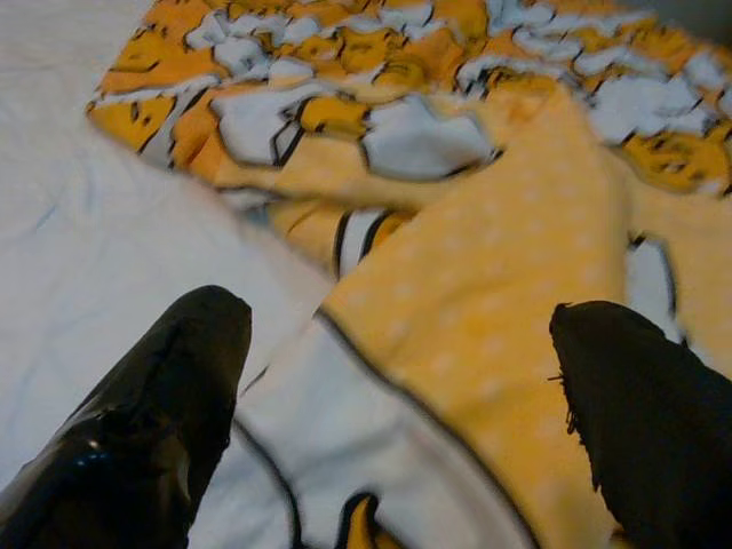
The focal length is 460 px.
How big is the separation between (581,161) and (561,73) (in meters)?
0.358

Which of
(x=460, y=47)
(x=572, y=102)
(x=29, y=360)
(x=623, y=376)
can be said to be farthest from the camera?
(x=460, y=47)

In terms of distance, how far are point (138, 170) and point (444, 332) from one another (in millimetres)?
343

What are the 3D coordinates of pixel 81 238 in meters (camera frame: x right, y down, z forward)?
(-0.222, -0.027, 0.365)

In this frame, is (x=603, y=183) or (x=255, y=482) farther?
(x=603, y=183)

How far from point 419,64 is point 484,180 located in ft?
1.049

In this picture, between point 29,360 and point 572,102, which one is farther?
point 572,102

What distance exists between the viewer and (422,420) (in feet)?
0.734

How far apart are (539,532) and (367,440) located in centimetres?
8.2

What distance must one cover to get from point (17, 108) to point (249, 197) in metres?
0.354

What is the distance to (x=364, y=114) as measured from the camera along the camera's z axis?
368mm

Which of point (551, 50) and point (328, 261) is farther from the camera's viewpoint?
point (551, 50)

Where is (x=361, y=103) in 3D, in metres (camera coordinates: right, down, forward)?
(-0.002, -0.143, 0.394)

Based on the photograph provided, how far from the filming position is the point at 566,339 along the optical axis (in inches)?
3.87

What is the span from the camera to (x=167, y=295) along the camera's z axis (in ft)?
1.062

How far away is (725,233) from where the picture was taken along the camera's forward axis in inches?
14.78

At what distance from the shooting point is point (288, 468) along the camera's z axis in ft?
0.724

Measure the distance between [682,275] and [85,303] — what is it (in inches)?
16.79

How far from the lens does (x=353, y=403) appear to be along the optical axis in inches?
9.08

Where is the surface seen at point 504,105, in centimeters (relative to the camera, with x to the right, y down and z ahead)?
(12.9, -15.2, 42.3)

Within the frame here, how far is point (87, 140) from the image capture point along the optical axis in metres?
0.471

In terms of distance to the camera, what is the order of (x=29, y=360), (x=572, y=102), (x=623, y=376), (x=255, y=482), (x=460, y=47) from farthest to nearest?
(x=460, y=47), (x=572, y=102), (x=29, y=360), (x=255, y=482), (x=623, y=376)

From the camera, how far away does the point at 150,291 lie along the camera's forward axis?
32.6 cm
